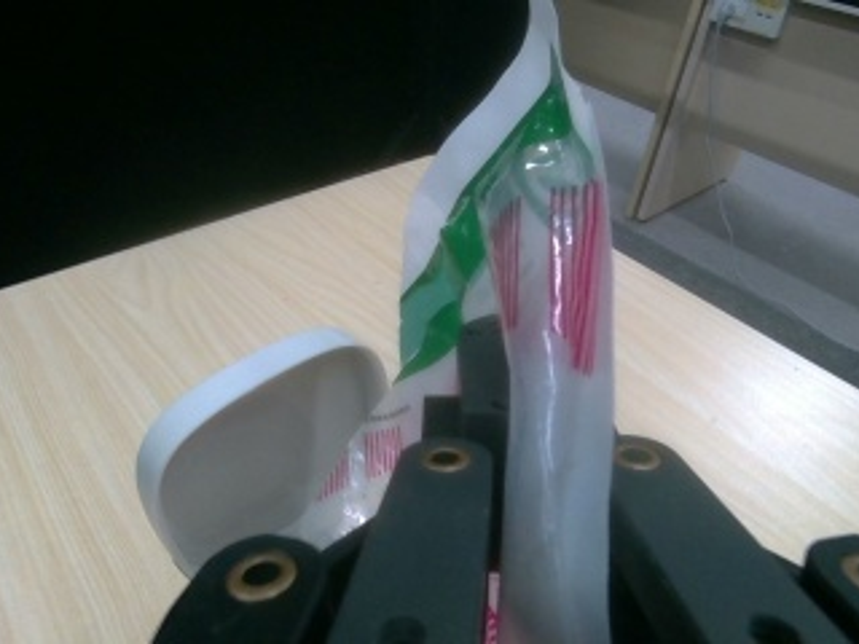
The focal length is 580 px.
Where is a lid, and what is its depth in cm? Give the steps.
Pixel: (259, 430)
Edges: (148, 512), (380, 372)
Span in the image = √((380 − 148)² + (512 − 372)²) = 271 px
Real span ≈ 7.2 cm
Depth = focal length × real span ÷ span in the image = 580 × 7.2 ÷ 271 = 15.4 cm
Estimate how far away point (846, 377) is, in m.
1.353
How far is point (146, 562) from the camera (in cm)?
28.6
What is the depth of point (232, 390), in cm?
14.2
